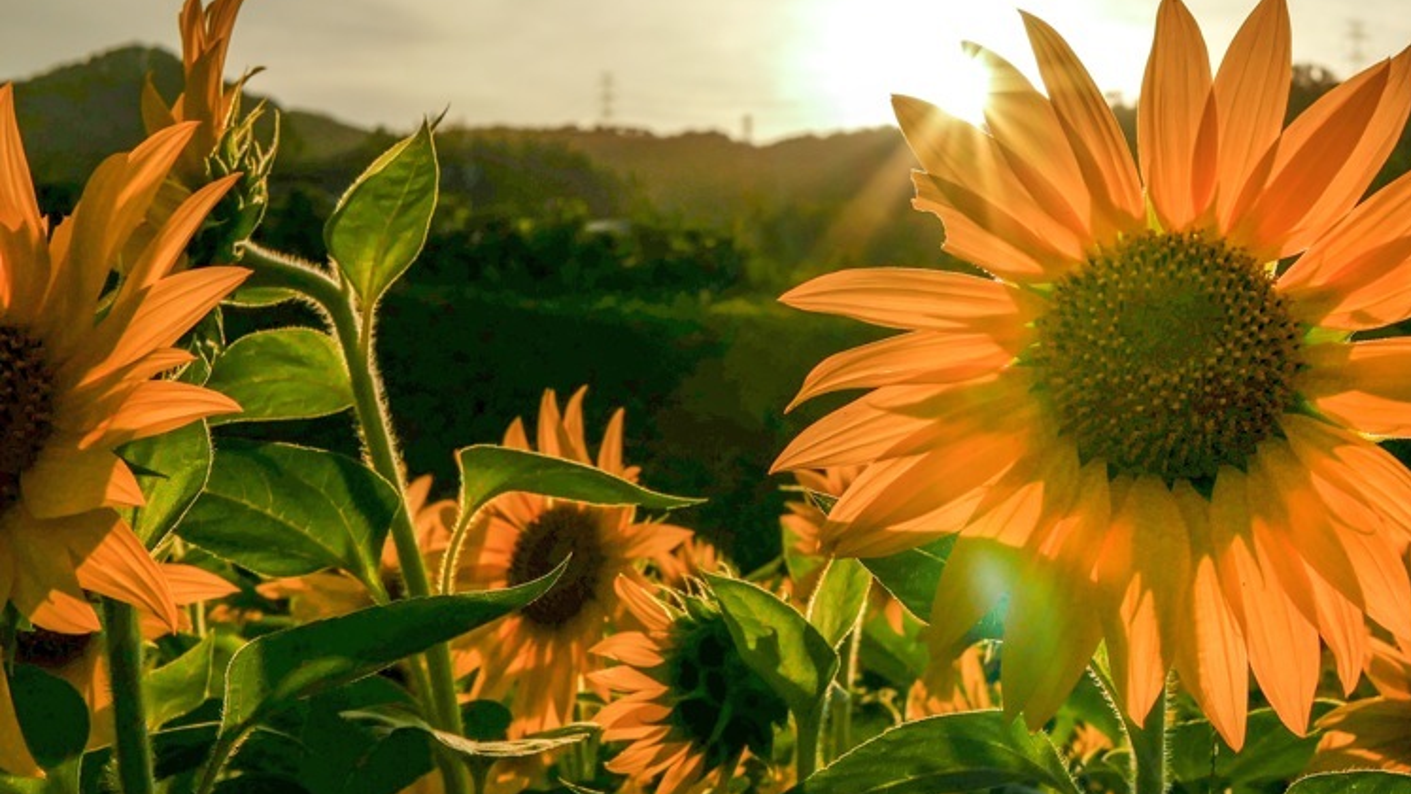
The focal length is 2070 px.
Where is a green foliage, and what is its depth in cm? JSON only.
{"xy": [354, 649], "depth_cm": 45.0}
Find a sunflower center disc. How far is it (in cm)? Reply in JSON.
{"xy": [1166, 358], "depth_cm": 53.7}
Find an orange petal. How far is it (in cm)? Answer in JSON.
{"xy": [913, 299], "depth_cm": 49.6}
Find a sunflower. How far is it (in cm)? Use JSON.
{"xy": [1170, 371], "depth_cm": 53.4}
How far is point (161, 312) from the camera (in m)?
0.432
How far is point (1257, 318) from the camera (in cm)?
51.6
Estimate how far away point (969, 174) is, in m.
0.496
